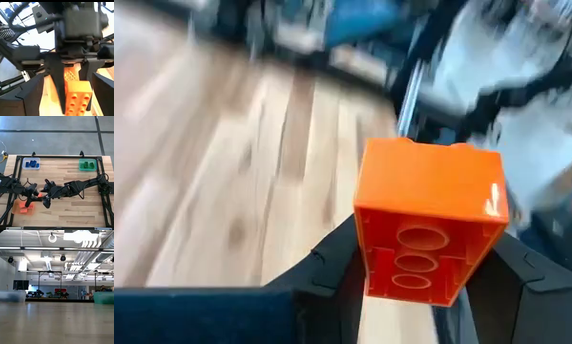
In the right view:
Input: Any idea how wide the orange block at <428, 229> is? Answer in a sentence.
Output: It measures about 3.2 cm.
